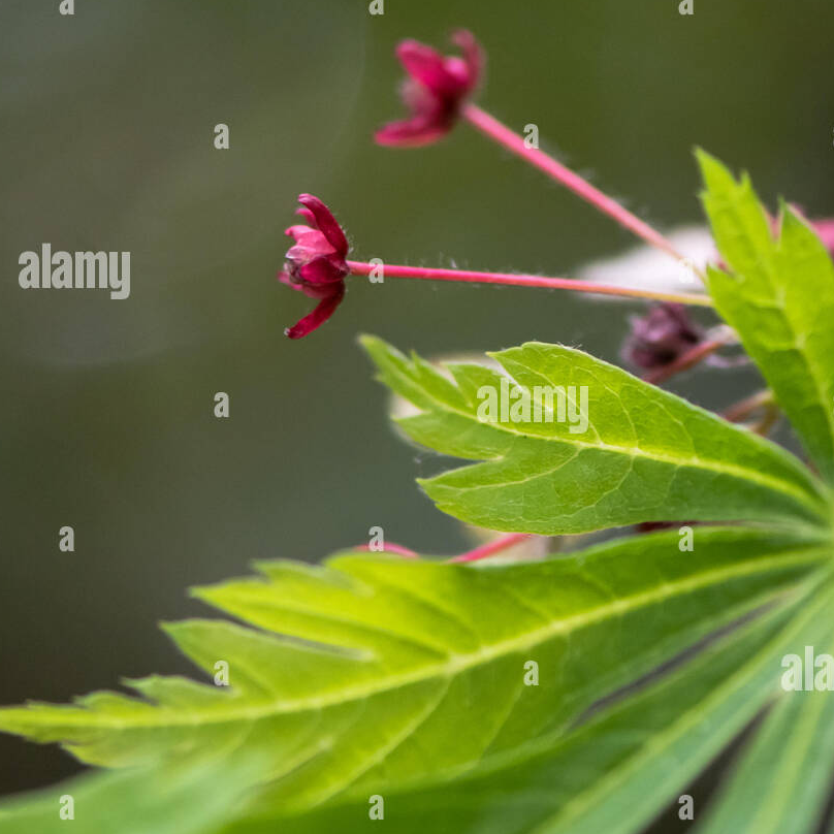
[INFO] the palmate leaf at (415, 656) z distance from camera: 0.09 meters.
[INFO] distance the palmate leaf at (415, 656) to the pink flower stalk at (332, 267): 0.03 meters.
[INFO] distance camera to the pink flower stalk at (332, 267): 0.11 meters.
